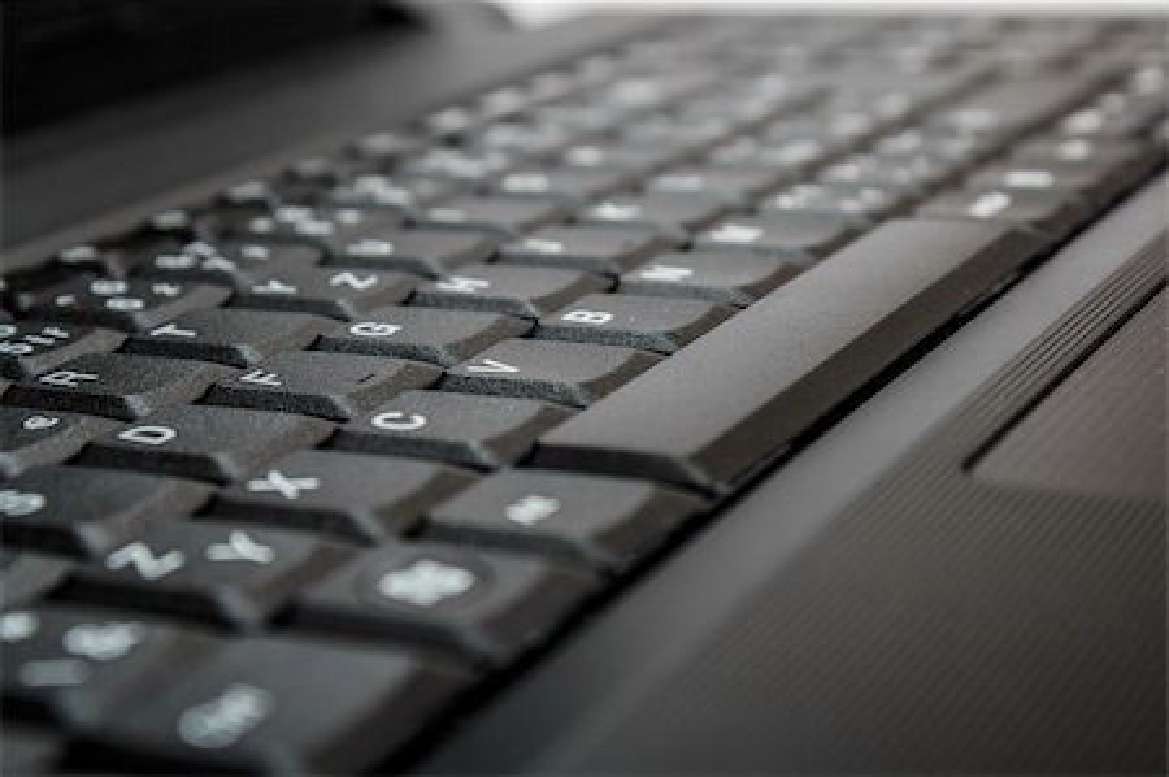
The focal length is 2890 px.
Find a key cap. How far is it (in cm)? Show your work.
Position in the image: (791, 357)
Opposite edges: (552, 466), (1014, 232)
Size in the image = √((1014 − 552)² + (466 − 232)²) = 518 px
Physical size ≈ 7.0 cm
Depth = focal length × physical size / size in the image = 2890 × 7.0 / 518 = 39.1 cm
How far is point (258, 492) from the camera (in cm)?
35.3
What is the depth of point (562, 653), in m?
0.32
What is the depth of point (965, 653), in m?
0.32
